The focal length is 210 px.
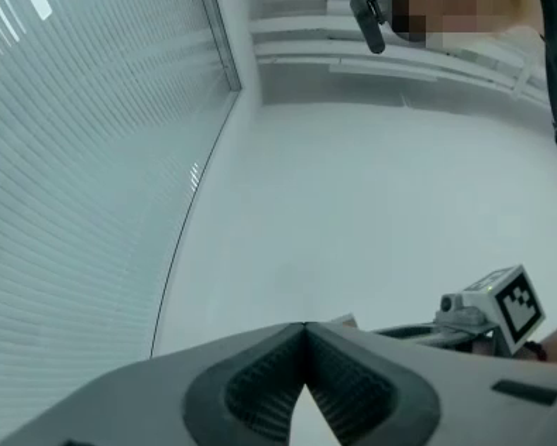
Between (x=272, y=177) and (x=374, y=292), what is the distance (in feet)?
2.390

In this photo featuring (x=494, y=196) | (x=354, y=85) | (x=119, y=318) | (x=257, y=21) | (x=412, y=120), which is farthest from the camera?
(x=354, y=85)

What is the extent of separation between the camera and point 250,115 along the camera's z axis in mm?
1189

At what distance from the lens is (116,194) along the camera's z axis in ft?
1.580

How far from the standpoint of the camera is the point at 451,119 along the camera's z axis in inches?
42.85

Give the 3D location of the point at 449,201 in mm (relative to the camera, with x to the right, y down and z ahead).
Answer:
(852, -106, 871)

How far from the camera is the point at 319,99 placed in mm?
1307

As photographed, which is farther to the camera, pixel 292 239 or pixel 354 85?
pixel 354 85

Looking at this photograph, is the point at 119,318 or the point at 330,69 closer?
the point at 119,318

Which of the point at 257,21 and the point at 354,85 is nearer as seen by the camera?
the point at 257,21

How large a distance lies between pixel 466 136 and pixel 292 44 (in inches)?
49.46

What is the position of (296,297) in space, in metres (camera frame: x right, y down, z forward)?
(0.071, 0.297, 0.824)

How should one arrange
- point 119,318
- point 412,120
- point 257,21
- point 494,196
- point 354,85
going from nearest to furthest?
point 119,318 < point 494,196 < point 257,21 < point 412,120 < point 354,85

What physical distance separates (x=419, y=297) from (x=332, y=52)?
1.408m

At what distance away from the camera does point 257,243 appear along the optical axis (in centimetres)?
94.4

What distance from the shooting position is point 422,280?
757 millimetres

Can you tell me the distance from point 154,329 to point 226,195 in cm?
64.7

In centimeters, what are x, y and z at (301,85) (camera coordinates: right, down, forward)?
(15.3, -102.7, 140.4)

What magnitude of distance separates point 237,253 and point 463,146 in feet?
4.769

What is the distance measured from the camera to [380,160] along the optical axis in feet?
3.369

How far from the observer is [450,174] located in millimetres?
927

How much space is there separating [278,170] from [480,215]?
1.087m

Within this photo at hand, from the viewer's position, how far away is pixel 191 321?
77.4 centimetres
